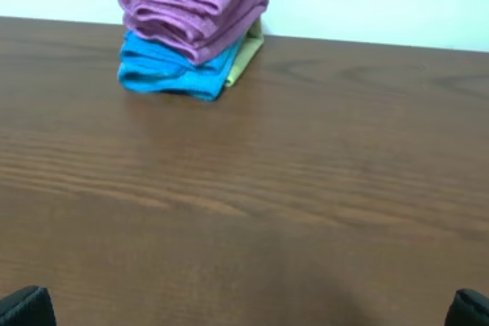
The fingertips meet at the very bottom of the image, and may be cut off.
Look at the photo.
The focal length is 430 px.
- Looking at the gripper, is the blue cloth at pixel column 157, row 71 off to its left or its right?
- left
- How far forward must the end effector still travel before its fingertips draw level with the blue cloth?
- 14.8 in
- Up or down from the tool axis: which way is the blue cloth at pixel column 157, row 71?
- down
